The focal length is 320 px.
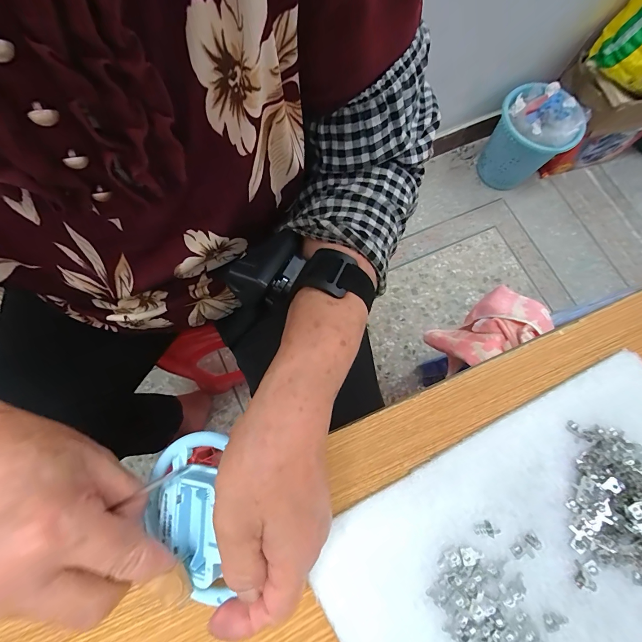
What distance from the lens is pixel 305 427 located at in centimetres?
17.4

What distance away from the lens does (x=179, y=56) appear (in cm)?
14.9

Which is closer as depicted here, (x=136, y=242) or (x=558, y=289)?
(x=136, y=242)

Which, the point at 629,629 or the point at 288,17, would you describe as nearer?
the point at 288,17

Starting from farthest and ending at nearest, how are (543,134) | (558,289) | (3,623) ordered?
1. (558,289)
2. (543,134)
3. (3,623)

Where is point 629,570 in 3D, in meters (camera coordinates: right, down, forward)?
(0.215, 0.174, 0.223)

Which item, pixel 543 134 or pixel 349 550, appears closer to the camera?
pixel 349 550

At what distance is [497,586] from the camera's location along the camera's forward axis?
8.63 inches

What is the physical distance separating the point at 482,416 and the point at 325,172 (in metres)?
0.235

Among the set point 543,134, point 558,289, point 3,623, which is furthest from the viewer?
point 558,289

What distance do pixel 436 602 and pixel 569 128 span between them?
1391 millimetres

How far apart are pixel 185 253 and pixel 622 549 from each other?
38.4 cm

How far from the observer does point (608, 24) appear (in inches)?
41.90

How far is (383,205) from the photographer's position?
0.811 feet

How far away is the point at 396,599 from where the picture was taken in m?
0.219

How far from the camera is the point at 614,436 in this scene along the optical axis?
0.246 m

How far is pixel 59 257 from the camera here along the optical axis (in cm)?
22.2

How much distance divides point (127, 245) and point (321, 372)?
0.589ft

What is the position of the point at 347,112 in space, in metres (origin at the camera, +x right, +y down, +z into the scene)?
(0.019, -0.148, 0.227)

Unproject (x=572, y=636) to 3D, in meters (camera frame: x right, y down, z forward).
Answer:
(0.169, 0.212, 0.216)

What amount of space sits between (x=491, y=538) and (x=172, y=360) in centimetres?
56.8

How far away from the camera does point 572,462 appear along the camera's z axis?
240 millimetres

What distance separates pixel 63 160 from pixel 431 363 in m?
0.906
